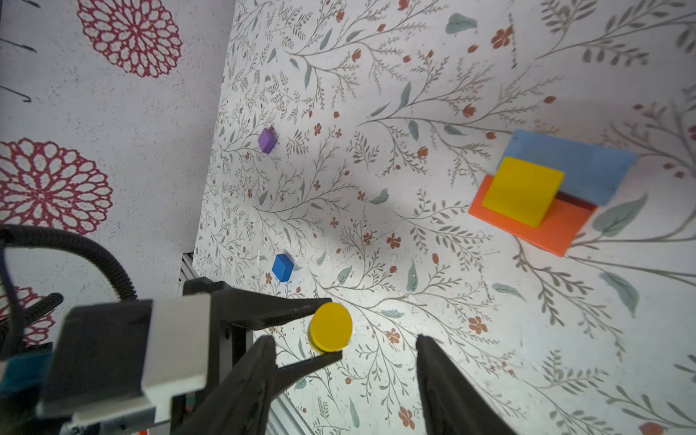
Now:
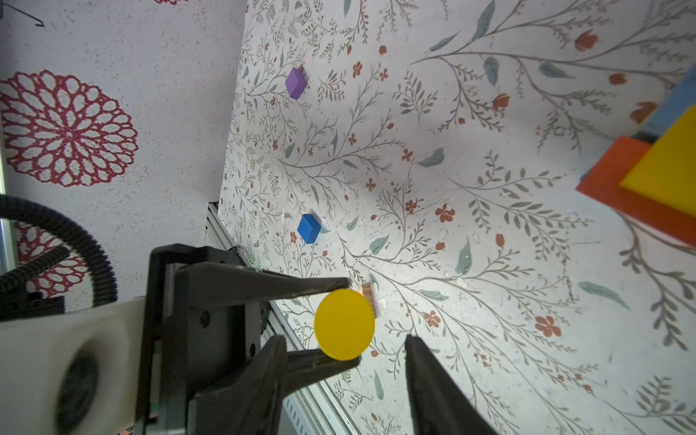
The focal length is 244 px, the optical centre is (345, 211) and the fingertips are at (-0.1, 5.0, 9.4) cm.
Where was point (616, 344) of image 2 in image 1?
[523, 331]
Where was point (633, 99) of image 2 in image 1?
[501, 149]
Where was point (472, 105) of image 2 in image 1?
[403, 155]
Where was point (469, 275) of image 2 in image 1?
[417, 291]
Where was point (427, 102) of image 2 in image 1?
[372, 154]
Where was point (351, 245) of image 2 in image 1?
[321, 278]
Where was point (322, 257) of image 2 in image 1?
[296, 294]
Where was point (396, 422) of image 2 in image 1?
out of view
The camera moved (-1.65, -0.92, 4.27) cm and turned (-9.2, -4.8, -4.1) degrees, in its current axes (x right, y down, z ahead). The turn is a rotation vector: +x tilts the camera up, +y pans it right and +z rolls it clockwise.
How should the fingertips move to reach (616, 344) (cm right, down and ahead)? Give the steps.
Same point in image 1: (523, 331)
Lens distortion: small
With the camera's turn undone = (523, 331) rotated by (9.2, 4.8, 4.1) degrees = (535, 304)
Shift in x = 535 - 616 = -81 px
Pixels from centre = 535 - 345 = 190 px
Depth = (focal length × move right - pixels from centre × move ahead) / shift = (244 × (-1.65) - 190 × 4.27) / (-81) = (-402.6 - 811.3) / (-81) = -1213.9 / (-81) = 15.0 cm
Right of the camera ≈ 16.7 cm
Down from the camera ≈ 7.8 cm
From the fingertips = (right, down, depth) - fingertips = (16.7, 7.8, 15.0) - (-0.1, 5.0, 9.4) = (16.8, 2.8, 5.6) cm
Between the fingers? no
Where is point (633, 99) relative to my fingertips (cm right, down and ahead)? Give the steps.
Same point in image 1: (501, 149)
Lens distortion: small
With the camera's turn undone = (501, 149) rotated by (9.2, 4.8, 4.1) degrees = (547, 113)
Shift in x = 547 - 633 = -86 px
Pixels from centre = 547 - 345 = 202 px
Depth = (focal length × move right - pixels from centre × move ahead) / shift = (244 × (-1.65) - 202 × 4.27) / (-86) = (-402.6 - 862.54) / (-86) = -1265.14 / (-86) = 14.7 cm
Right of the camera ≈ 17.5 cm
Down from the camera ≈ -6.4 cm
From the fingertips = (right, down, depth) - fingertips = (17.5, -6.4, 14.7) - (-0.1, 5.0, 9.4) = (17.6, -11.4, 5.3) cm
Between the fingers? no
